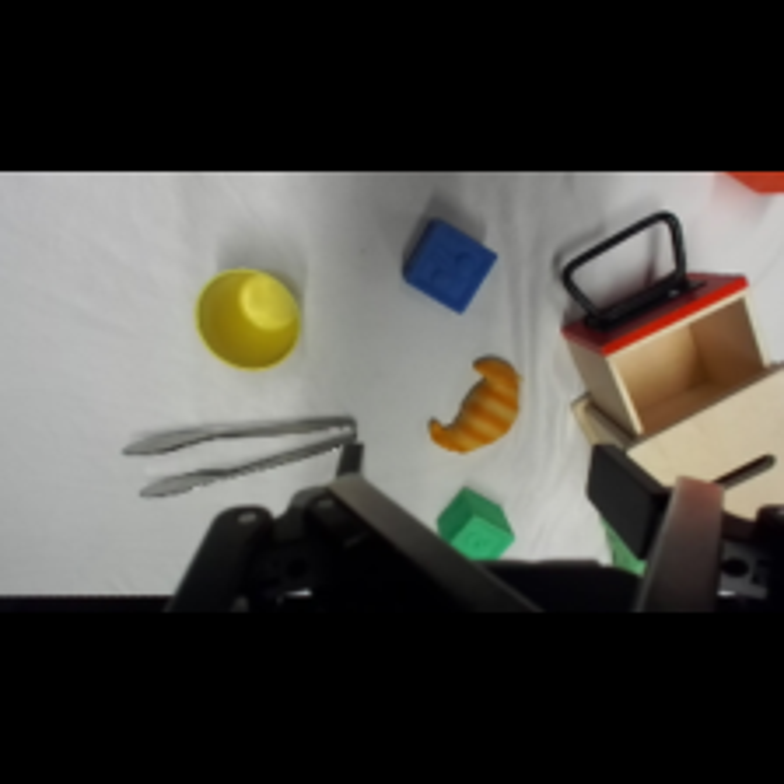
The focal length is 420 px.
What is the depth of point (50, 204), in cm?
36.6
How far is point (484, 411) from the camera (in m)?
0.429
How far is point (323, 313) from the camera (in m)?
0.411
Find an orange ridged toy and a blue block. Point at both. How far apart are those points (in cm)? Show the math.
Orange ridged toy: at (491, 411), depth ≈ 42.9 cm
Blue block: at (446, 264), depth ≈ 35.1 cm
Offset across the image ≈ 13.7 cm
Depth offset = 42.9 - 35.1 = 7.8 cm
Total distance = √(offset across the image² + depth offset²) = √(13.7² + 7.8²) = 15.8 cm
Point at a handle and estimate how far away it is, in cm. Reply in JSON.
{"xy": [677, 281], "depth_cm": 36.8}
